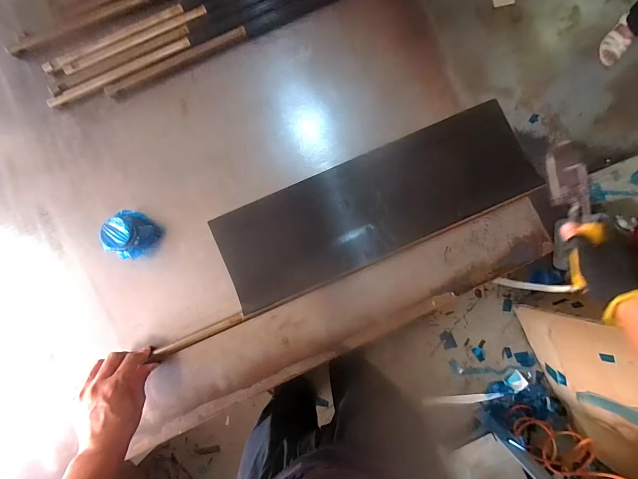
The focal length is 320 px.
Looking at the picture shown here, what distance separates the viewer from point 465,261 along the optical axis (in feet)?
1.788

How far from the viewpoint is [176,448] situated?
1.338 meters

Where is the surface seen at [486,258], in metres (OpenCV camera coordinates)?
(0.285, 0.033, 0.547)

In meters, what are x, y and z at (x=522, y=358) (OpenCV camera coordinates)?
(0.843, 0.494, 1.329)

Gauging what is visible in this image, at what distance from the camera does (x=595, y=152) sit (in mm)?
1421

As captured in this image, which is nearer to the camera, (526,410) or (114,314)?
(114,314)

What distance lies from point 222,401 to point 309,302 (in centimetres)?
21.6

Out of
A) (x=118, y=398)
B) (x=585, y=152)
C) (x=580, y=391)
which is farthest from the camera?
(x=585, y=152)

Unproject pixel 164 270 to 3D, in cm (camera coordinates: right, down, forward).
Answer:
(-26.1, 5.2, 54.2)

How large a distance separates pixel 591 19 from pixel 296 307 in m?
1.786

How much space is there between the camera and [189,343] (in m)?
0.541

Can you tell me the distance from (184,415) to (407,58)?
71.3 centimetres

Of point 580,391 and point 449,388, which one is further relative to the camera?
point 449,388

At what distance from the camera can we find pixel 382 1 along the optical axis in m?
0.566

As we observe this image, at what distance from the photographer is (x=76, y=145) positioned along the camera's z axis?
55.4cm

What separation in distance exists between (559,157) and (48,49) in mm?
882

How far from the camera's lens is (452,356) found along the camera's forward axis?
1321mm

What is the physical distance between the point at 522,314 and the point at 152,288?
134.7cm

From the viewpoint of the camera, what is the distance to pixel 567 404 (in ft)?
4.040

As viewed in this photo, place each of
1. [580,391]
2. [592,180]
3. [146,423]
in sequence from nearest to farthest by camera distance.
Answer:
[146,423] < [580,391] < [592,180]

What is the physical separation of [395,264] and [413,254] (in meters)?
0.033

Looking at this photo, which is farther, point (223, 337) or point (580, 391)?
point (580, 391)

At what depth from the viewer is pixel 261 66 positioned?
0.547m
